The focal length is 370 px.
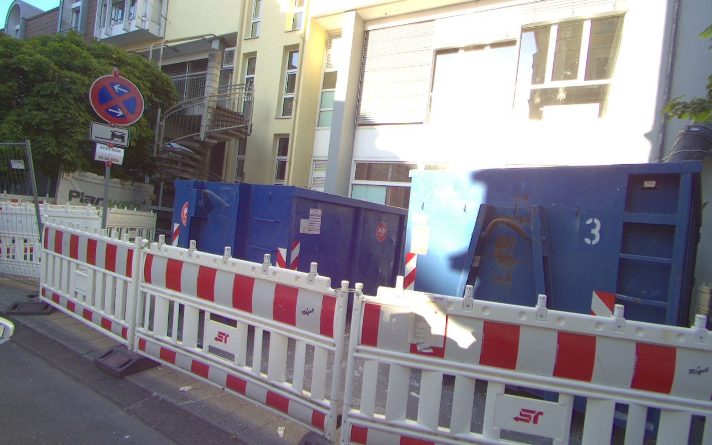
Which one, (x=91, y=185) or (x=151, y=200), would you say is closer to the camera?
(x=91, y=185)

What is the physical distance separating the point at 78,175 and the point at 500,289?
10041mm

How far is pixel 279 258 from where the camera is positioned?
13.1 feet

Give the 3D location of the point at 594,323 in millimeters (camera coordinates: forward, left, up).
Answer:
(2854, -1850, -679)

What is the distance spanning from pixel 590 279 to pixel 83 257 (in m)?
4.84

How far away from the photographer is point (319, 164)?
1252 cm

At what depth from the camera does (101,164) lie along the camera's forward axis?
998cm

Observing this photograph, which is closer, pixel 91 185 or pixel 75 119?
pixel 75 119

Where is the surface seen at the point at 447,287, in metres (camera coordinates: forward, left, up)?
(3.72, -0.92, -0.54)

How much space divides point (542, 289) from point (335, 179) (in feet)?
28.6

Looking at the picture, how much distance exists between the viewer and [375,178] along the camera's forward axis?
13.4 metres

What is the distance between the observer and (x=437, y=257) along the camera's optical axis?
3.84m

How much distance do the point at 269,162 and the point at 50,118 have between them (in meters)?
5.73

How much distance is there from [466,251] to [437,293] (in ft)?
1.77

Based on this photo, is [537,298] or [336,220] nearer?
[537,298]

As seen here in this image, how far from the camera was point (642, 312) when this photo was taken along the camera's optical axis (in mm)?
2787

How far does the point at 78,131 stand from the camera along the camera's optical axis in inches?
317

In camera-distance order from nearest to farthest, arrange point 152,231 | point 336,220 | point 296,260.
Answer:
1. point 296,260
2. point 336,220
3. point 152,231

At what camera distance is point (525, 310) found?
323 centimetres

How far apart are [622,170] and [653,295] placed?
20.4 feet

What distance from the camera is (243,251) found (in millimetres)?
4352

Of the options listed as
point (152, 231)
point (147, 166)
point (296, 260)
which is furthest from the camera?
point (147, 166)

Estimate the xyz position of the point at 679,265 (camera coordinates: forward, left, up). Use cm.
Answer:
(256, -226, -22)
